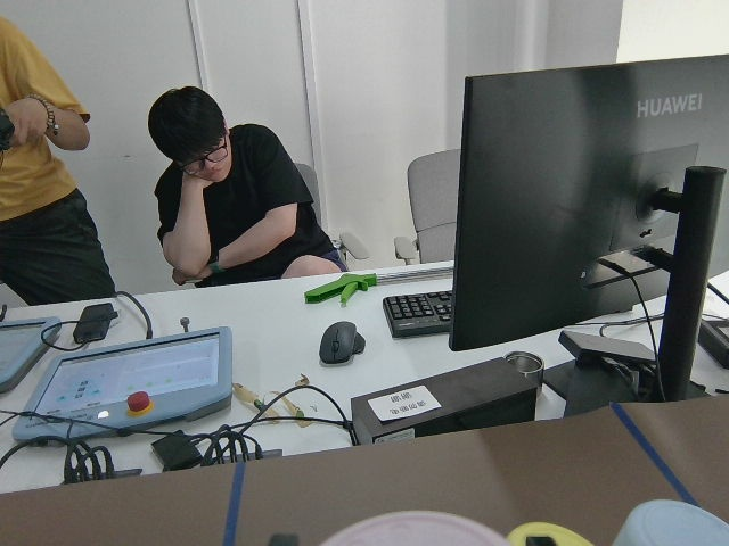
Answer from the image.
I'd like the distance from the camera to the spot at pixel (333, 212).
2.44 metres
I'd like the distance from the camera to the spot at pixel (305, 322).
1.01 metres
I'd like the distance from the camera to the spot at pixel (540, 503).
0.47 metres
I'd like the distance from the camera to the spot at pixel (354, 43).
2.18 metres
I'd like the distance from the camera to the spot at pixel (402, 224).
2.53 metres
